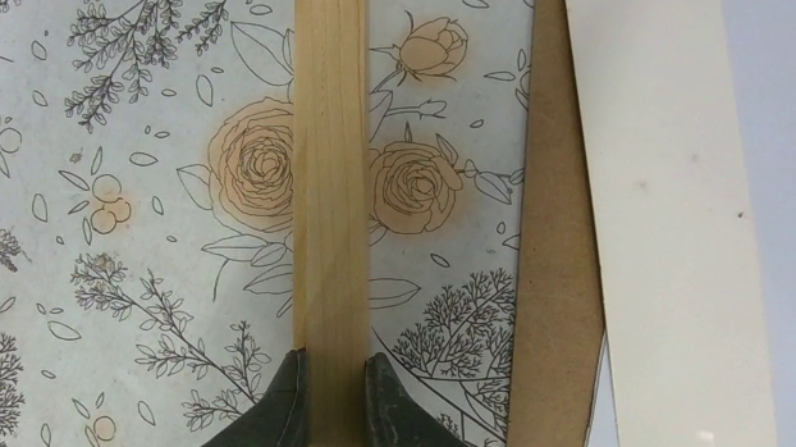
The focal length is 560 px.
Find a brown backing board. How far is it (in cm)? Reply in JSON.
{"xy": [561, 309], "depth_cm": 14.7}
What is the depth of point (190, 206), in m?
0.163
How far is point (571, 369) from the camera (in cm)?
14.6
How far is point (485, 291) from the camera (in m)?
0.152
